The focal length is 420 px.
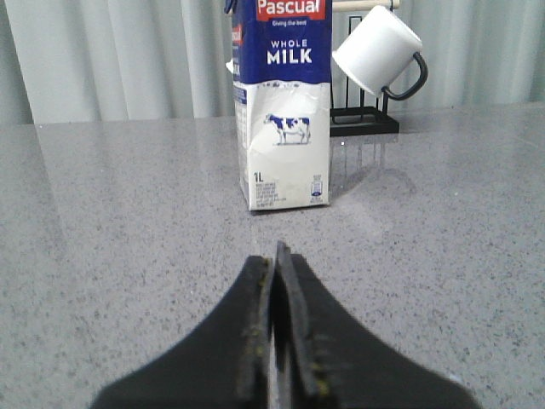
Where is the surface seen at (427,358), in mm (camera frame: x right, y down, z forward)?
(77, 86, 211)

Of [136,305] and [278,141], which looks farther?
[278,141]

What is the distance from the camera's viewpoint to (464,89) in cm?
77.4

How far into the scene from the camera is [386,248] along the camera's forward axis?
31.2 cm

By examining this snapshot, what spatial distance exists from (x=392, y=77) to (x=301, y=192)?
28.3 centimetres

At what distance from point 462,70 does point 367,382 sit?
0.802 metres

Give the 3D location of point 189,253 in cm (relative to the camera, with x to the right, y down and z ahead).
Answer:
(-6.3, 5.1, 31.6)

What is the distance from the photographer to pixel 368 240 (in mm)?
324

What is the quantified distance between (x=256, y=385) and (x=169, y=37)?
75.4 cm

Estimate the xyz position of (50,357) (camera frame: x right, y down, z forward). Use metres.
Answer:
(-0.118, 0.091, 0.223)

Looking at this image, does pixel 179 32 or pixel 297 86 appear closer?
pixel 297 86

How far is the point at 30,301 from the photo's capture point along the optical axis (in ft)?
0.887

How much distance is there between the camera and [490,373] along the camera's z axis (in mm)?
200

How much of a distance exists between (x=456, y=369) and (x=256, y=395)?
0.179 meters

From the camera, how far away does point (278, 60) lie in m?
0.330

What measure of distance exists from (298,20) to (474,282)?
0.734ft

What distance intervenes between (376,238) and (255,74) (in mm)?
159

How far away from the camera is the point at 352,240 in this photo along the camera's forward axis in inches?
12.73

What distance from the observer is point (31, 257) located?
32.1 cm

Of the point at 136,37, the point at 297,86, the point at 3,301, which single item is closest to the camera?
the point at 3,301

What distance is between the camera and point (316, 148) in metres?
0.358

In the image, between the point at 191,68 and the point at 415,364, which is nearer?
the point at 415,364

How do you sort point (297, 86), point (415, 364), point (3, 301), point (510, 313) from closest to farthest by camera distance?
point (415, 364) < point (510, 313) < point (3, 301) < point (297, 86)
